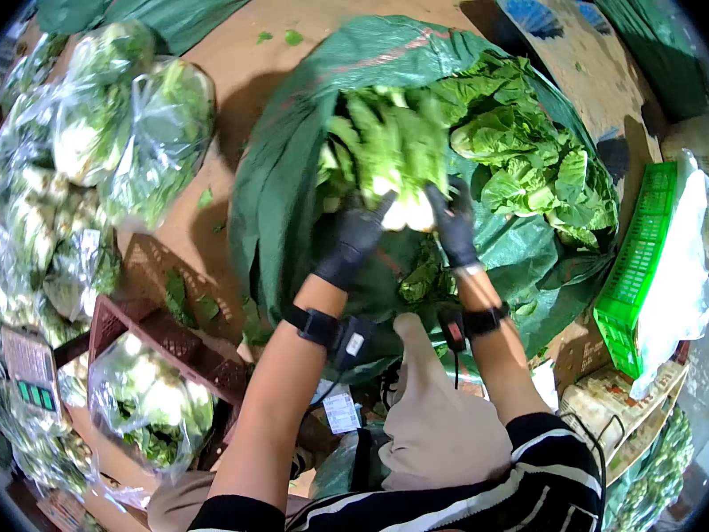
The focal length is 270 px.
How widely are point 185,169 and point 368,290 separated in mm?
434

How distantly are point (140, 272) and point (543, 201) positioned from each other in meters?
0.983

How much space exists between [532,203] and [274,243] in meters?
0.528

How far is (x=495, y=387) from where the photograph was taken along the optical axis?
0.313m

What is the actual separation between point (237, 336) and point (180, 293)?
17.6cm

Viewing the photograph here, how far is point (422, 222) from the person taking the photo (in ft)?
1.236

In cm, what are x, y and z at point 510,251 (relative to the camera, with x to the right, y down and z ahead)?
(38.2, -3.7, 58.7)

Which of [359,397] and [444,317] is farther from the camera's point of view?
[359,397]

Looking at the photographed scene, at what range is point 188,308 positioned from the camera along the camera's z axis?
0.567 m

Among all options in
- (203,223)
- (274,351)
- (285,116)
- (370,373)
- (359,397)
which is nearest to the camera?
(274,351)

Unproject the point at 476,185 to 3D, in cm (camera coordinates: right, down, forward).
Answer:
(27.2, -17.9, 54.8)

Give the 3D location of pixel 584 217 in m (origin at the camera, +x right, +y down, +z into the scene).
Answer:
(0.541, -0.115, 0.462)

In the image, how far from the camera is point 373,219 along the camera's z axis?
12.85 inches

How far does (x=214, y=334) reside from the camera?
0.584 metres

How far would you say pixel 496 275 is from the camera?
606 mm

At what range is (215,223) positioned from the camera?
533mm

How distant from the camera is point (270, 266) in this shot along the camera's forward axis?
1.140 feet

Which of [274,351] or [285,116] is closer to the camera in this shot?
[274,351]

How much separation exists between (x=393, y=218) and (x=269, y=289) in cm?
20.1

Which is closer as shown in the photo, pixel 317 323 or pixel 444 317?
pixel 317 323

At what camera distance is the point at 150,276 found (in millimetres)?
547

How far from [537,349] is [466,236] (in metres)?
0.425

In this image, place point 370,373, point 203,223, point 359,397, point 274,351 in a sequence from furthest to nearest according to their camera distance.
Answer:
point 359,397, point 203,223, point 370,373, point 274,351
